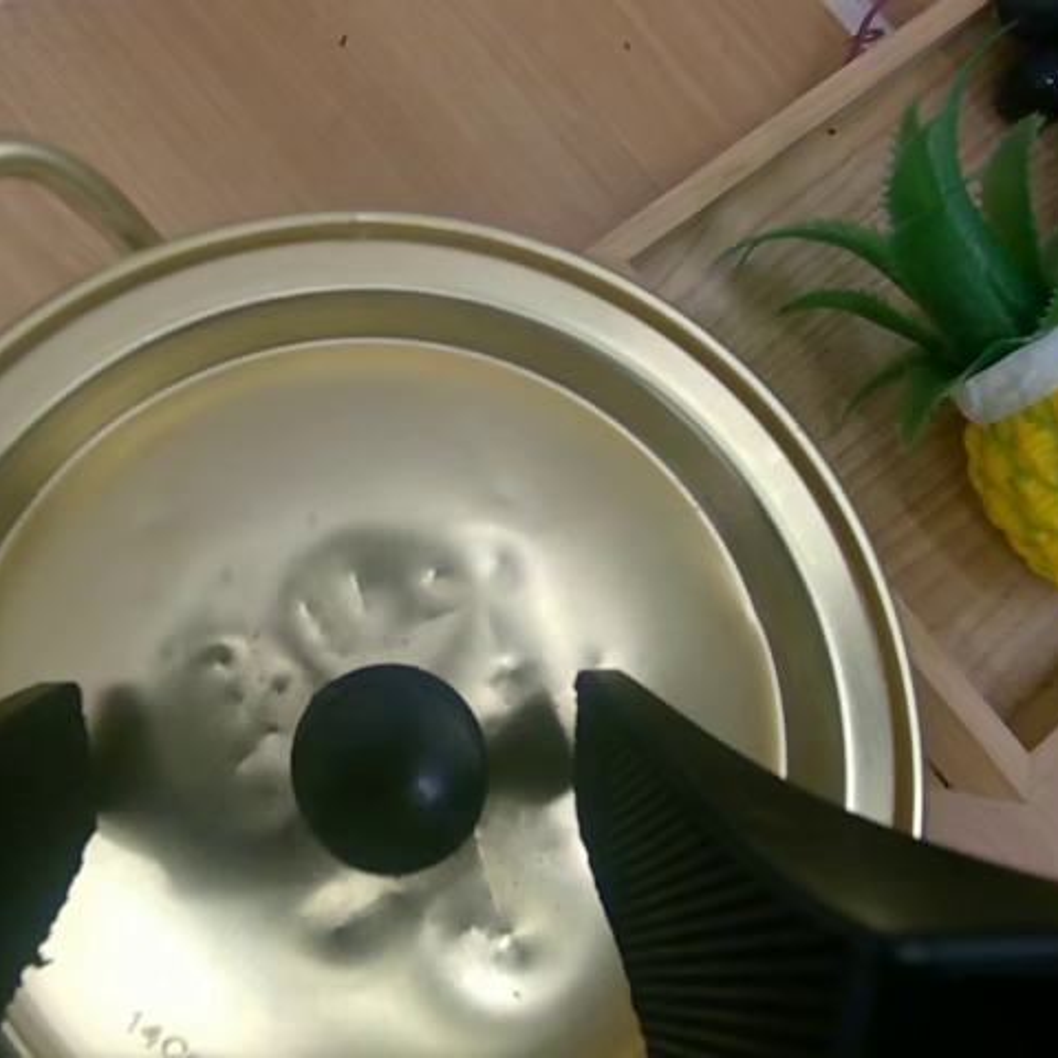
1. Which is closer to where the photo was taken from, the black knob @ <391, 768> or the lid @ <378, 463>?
the black knob
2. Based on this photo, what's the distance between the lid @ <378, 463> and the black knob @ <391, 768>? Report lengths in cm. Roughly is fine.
approximately 5 cm
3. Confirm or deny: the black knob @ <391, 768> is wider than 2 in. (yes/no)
no
